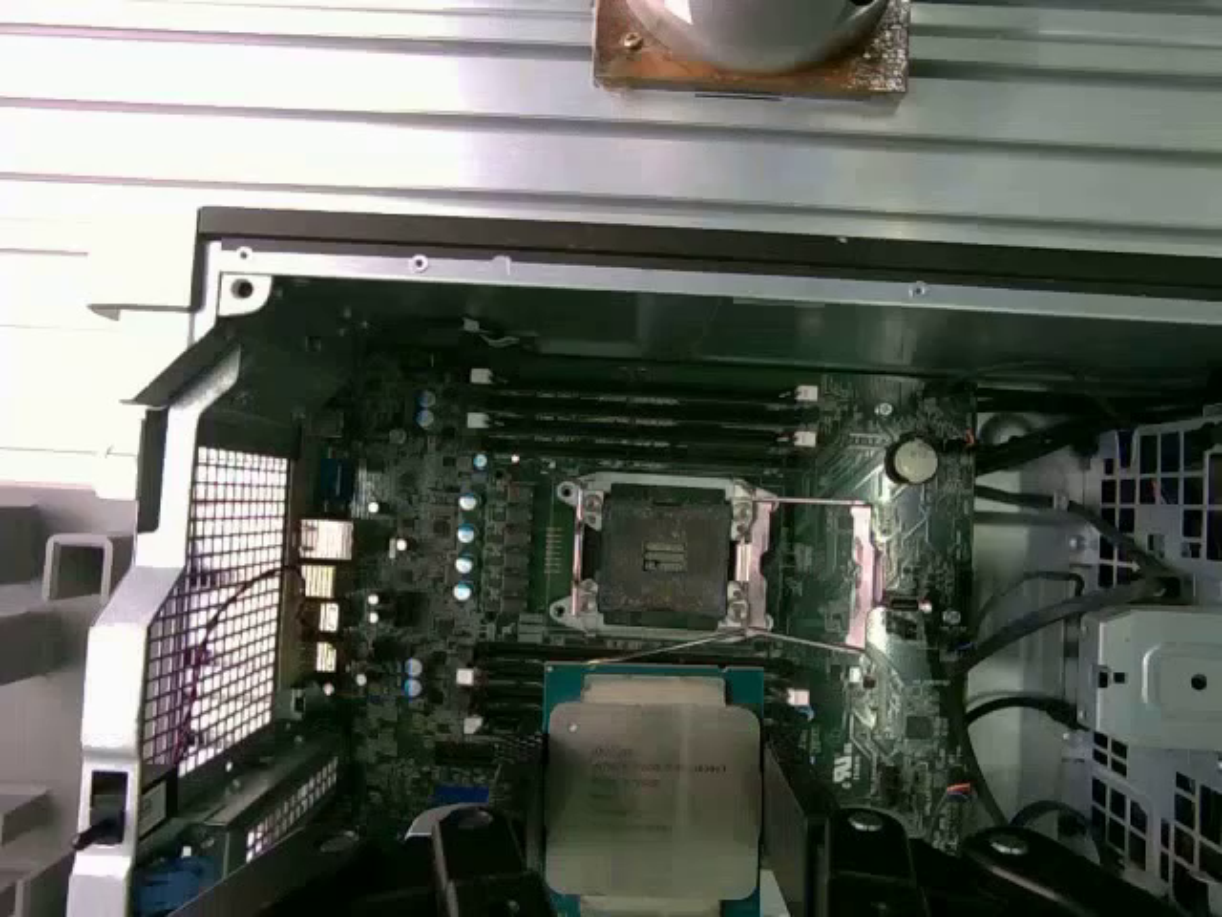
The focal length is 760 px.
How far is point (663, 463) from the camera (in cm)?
36.4
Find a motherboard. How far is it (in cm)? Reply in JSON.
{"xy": [545, 511], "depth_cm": 36.5}
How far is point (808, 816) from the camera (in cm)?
11.4
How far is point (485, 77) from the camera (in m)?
0.396
